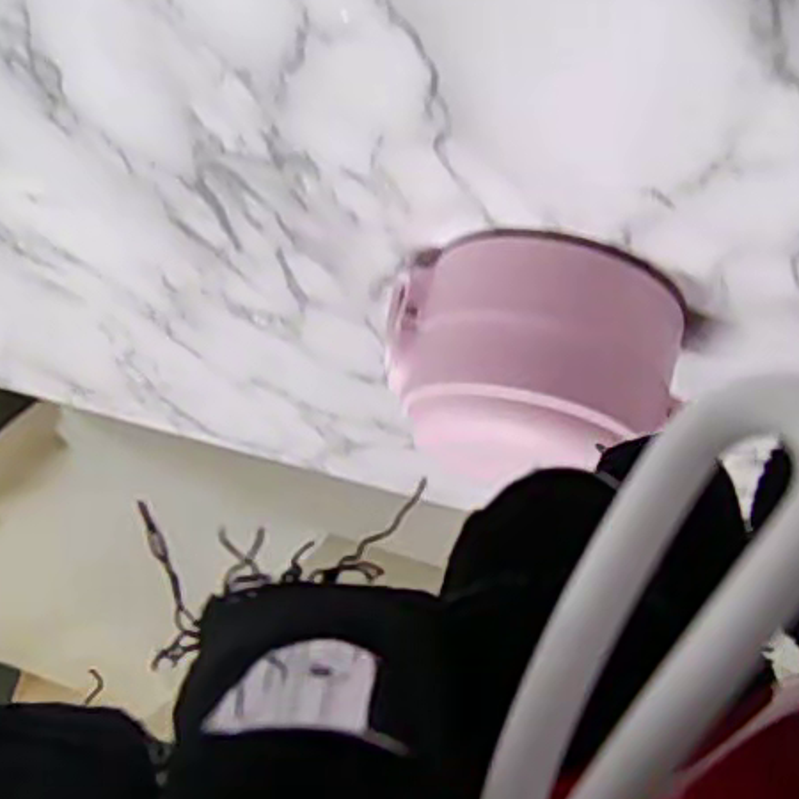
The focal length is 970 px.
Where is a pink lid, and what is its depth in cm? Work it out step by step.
Location: (535, 348)
Edges: (392, 389), (687, 303)
Span in pixels = sqrt((687 - 392)**2 + (389 - 303)**2) = 307 px
Physical span ~ 7.2 cm
Distance from the camera = focal length * physical span / span in pixels = 970 * 7.2 / 307 = 22.7 cm
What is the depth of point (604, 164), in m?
0.19
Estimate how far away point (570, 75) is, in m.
0.16
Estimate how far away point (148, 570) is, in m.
0.56
